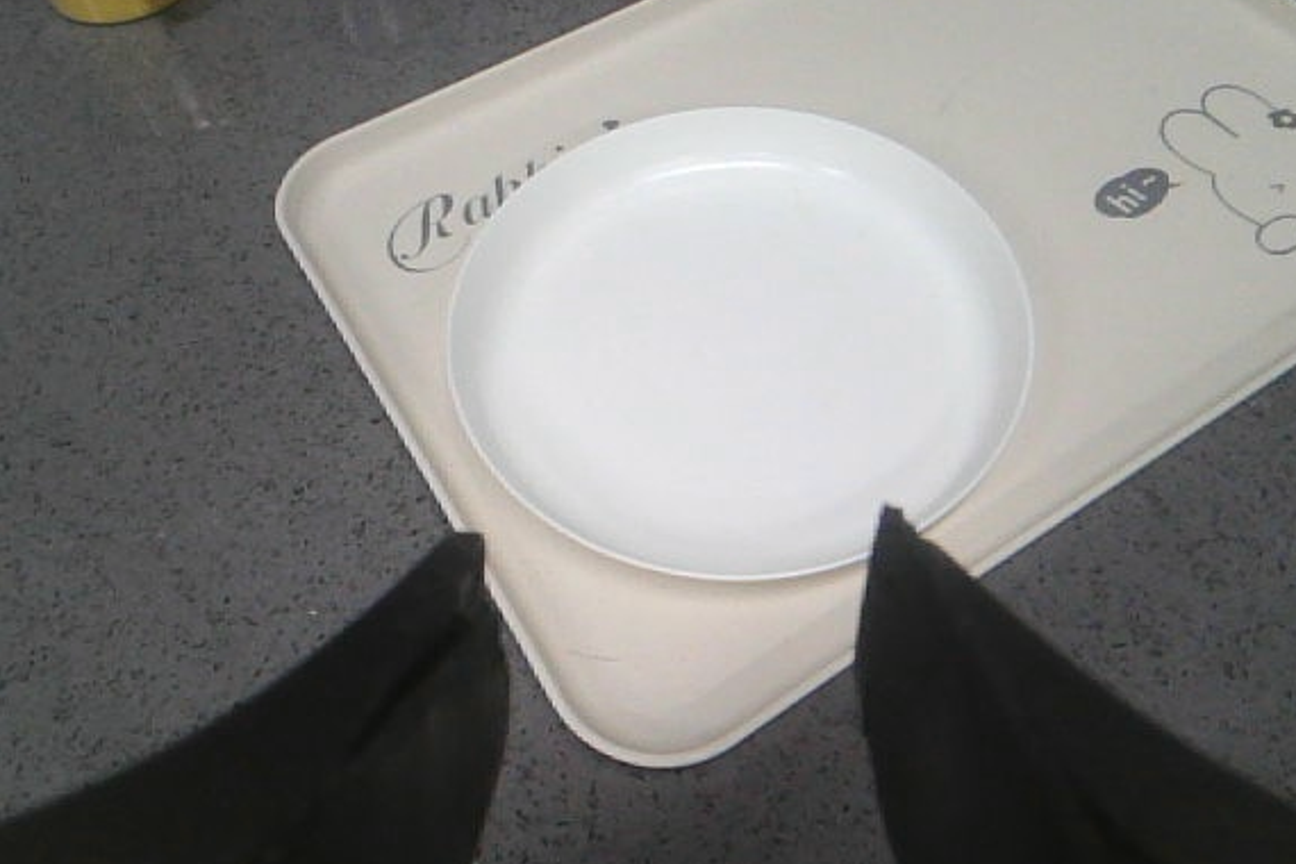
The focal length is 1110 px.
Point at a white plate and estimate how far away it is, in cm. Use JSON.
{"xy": [742, 328], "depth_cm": 36.9}
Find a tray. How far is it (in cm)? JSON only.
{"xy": [1185, 151], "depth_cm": 40.7}
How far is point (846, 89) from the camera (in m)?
0.436
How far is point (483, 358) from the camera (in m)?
0.358
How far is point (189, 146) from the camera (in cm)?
43.7
